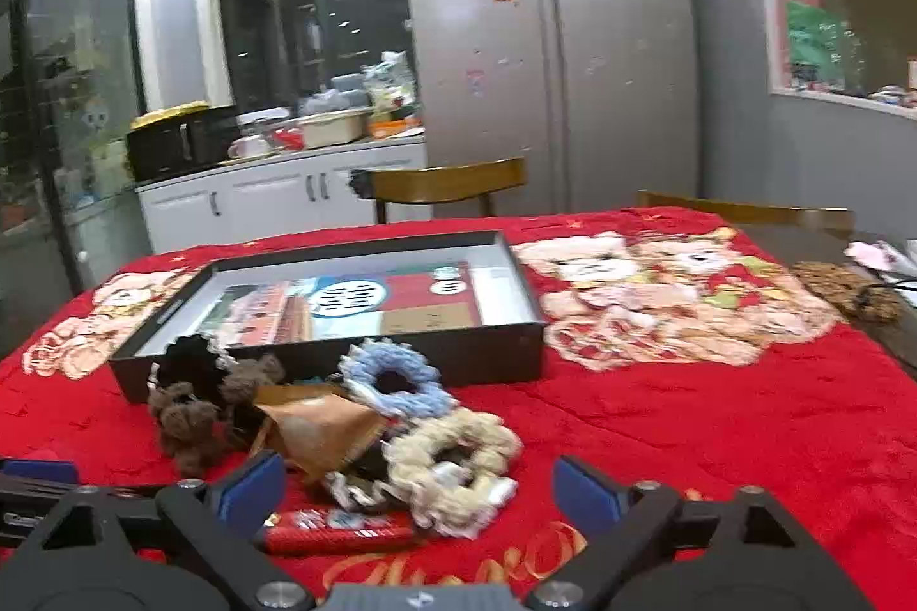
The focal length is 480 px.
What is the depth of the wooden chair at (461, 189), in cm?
126.0
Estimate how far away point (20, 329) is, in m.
1.352
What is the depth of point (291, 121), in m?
1.997
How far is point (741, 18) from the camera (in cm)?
93.1
